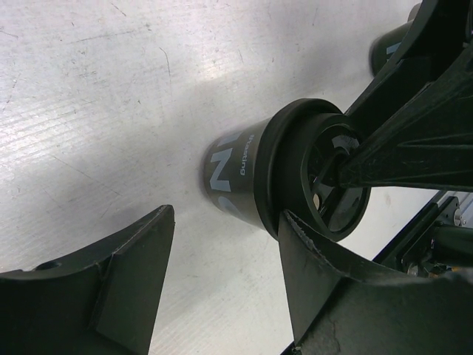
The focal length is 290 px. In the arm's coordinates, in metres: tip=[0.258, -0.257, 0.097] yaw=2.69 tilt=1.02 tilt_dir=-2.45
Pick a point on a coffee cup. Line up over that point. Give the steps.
Coffee cup: at (236, 169)
Spot straight below the gripper: (167, 203)
Gap right in the image ≈ 0.017 m
Gap up in the image ≈ 0.024 m
Image right, in the arm's axes = (cos(yaw), sin(yaw)) = (cos(2.69), sin(2.69)) = (-0.900, 0.436)
Image up, in the arm's axes = (-sin(yaw), cos(yaw)) = (-0.436, -0.900)
Move = gap right · image right + gap up · image up = 0.017 · (-0.900, 0.436) + 0.024 · (-0.436, -0.900) = (-0.026, -0.014) m
Goal = tip + move = (0.258, -0.257) + (-0.026, -0.014) = (0.232, -0.271) m
Distance to move = √((-0.026)² + (-0.014)²) = 0.030 m
Lined up before moving (within 0.02 m)? 0.030 ≥ 0.02, so no
